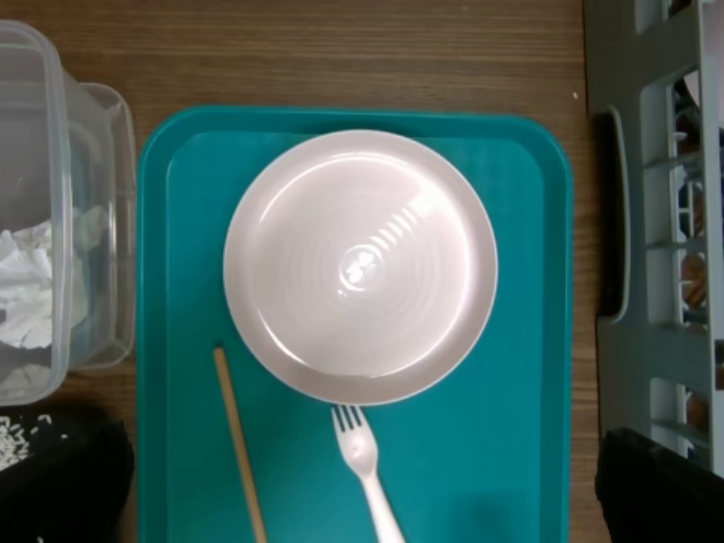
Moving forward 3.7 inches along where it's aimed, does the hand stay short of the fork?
Yep

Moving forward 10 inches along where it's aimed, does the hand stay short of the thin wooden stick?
Nope

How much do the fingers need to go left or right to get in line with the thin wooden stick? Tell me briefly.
4.0 inches left or so.

